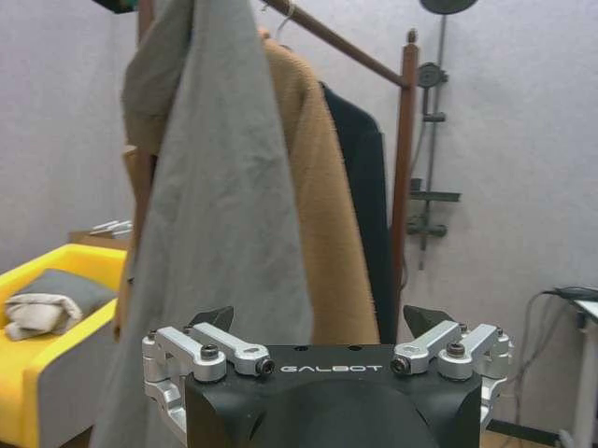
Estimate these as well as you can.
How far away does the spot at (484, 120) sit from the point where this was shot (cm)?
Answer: Roughly 170.0cm.
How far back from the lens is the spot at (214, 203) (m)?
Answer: It's about 0.255m away.
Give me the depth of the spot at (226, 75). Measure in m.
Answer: Depth: 0.260m.
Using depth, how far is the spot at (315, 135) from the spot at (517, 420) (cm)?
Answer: Straight line: 197.1cm.
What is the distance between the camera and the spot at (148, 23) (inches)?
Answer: The spot at (148, 23) sits about 16.8in away.
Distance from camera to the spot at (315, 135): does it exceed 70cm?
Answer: no
